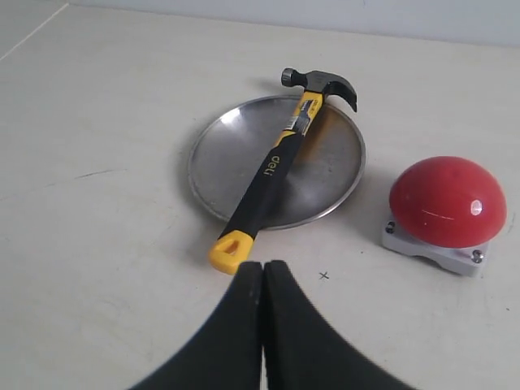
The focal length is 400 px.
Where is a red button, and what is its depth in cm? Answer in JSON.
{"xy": [447, 201], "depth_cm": 32.6}
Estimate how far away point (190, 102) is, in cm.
56.5
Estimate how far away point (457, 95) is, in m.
0.48
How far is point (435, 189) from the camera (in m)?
0.33
